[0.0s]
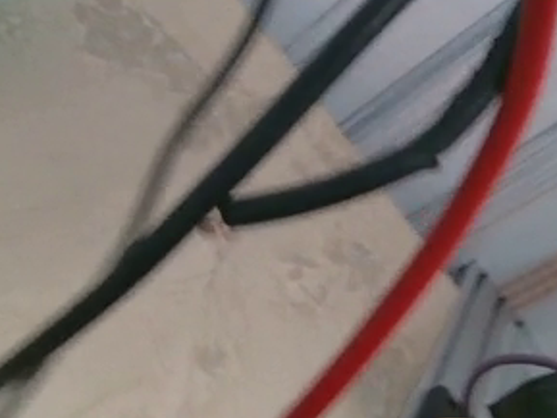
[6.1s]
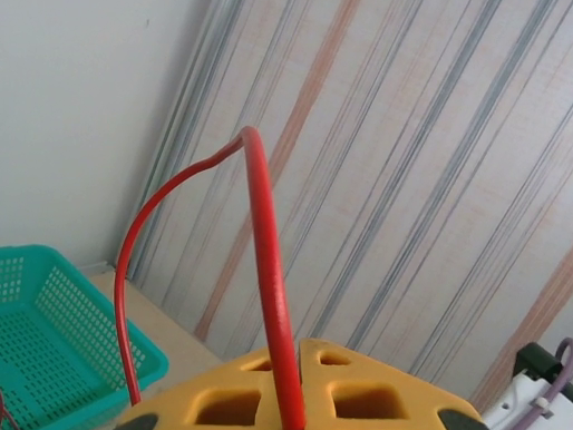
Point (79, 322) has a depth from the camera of 72.6 cm.
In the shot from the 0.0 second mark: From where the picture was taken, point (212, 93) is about 56.2 cm away.
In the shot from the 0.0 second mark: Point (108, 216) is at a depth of 41.5 cm.
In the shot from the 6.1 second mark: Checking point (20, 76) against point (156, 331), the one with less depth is point (20, 76).
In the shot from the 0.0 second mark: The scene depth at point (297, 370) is 46.6 cm.
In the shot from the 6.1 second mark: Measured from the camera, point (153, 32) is 84.7 cm away.
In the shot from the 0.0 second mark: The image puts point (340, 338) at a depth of 51.7 cm.
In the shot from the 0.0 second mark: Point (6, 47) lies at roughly 42.4 cm from the camera.
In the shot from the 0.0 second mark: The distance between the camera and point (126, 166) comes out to 44.6 cm.
